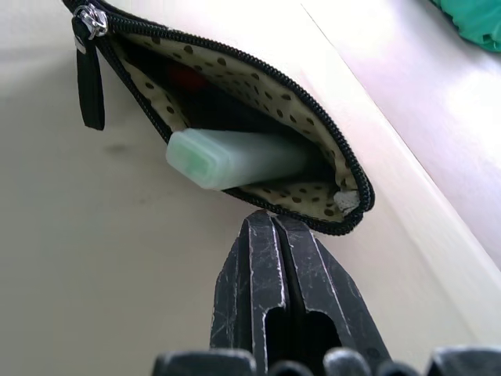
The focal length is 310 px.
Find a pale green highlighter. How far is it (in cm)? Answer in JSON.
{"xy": [235, 157], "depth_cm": 12.4}
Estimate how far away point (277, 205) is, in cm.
13.0
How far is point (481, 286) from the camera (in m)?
0.21
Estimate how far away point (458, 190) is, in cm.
25.2
